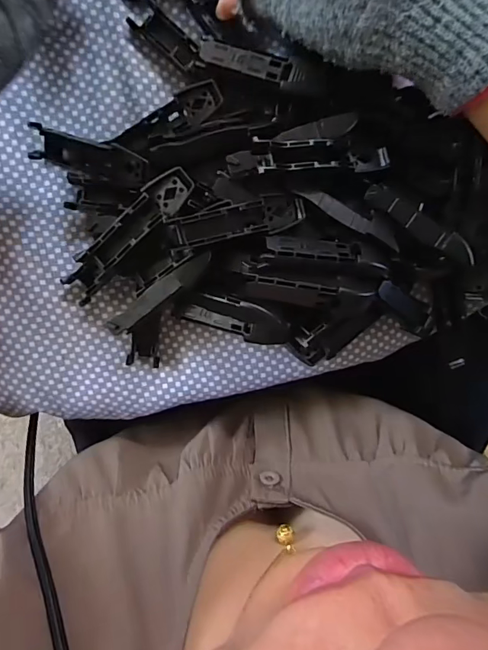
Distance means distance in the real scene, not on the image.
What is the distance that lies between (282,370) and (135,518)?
4.60 inches

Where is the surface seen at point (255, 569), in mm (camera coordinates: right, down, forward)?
(6, 130, 240)

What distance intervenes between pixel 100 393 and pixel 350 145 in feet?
0.632

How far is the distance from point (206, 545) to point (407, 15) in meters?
0.260

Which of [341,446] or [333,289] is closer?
[333,289]

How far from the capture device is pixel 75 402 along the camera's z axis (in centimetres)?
26.9

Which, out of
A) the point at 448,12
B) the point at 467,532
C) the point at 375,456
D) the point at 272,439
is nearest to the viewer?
the point at 448,12

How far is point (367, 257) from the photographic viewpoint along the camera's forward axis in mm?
228

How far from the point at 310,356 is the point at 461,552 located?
0.117 m

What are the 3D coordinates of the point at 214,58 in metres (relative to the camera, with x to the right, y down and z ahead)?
(-0.015, -0.133, 0.227)

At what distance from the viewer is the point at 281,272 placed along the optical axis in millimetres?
219

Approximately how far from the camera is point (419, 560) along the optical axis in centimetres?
21.9

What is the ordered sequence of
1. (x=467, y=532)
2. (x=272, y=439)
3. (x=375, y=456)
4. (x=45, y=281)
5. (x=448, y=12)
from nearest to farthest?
1. (x=448, y=12)
2. (x=467, y=532)
3. (x=45, y=281)
4. (x=375, y=456)
5. (x=272, y=439)

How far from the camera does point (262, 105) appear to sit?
240mm

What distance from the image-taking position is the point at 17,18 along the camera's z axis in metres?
0.184

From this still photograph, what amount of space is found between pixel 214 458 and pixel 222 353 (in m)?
0.068

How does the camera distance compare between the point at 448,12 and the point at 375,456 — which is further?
the point at 375,456

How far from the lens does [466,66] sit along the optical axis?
0.611 ft

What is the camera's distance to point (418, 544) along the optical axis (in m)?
0.222

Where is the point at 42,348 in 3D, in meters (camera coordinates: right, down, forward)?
(-0.114, 0.013, 0.258)

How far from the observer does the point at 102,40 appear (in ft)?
0.788

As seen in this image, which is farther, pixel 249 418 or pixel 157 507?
pixel 249 418

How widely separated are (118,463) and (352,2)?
263 millimetres
